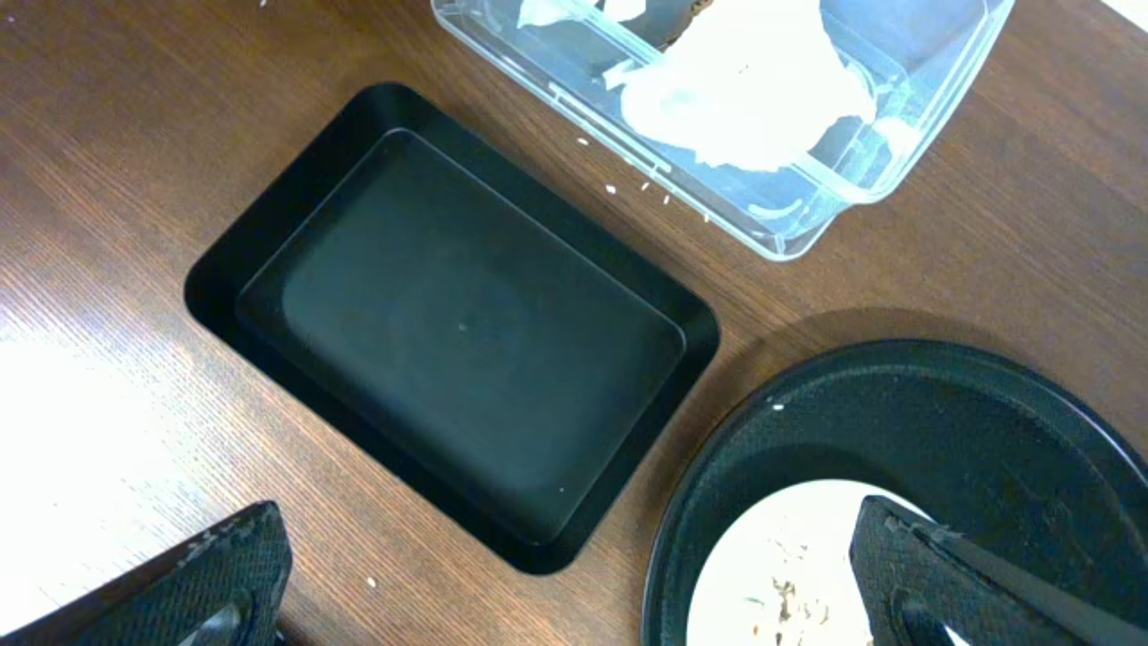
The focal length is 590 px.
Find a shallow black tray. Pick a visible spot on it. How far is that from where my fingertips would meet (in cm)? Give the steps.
Where the fingertips would meet: at (570, 530), depth ≈ 9.5 cm
Shallow black tray: at (485, 340), depth ≈ 37.4 cm
Forward = object depth − fingertip depth = 37.4 − 9.5 = 27.9 cm
Right of the fingertips ≈ -5.7 cm
Down from the fingertips ≈ -2.3 cm
Distance = √(forward² + right² + down²) = √(27.9² + (-5.7)² + (-2.3)²) = 28.6 cm
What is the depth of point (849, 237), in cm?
41.4
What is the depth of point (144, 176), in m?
0.38
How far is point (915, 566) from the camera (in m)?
0.08
